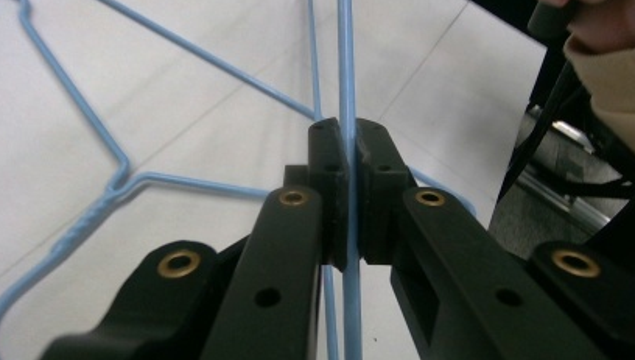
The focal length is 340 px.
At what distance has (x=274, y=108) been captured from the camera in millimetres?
238

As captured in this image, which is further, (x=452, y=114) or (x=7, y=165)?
(x=452, y=114)

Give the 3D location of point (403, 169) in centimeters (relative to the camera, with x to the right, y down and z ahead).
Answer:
(2.2, -0.3, 8.7)

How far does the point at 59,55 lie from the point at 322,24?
19.8 centimetres

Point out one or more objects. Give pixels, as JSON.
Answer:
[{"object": "blue rod", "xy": [347, 67]}]

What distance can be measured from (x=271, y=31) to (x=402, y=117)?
127 mm

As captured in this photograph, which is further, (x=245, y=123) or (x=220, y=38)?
(x=220, y=38)

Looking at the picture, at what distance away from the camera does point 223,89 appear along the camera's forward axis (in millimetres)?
233

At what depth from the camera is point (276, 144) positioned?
22.4 cm

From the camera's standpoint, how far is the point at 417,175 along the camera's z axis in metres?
0.245

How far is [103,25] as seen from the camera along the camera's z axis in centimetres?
23.1

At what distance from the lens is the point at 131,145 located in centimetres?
19.6

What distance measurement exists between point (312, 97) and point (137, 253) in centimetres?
15.5

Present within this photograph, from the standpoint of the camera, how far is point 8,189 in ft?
0.547

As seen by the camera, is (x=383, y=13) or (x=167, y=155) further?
(x=383, y=13)

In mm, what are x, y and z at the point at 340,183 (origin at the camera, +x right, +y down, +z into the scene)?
(6, 1, 87)

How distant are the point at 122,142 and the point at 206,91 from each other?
64 mm

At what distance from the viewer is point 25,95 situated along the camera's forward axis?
192mm
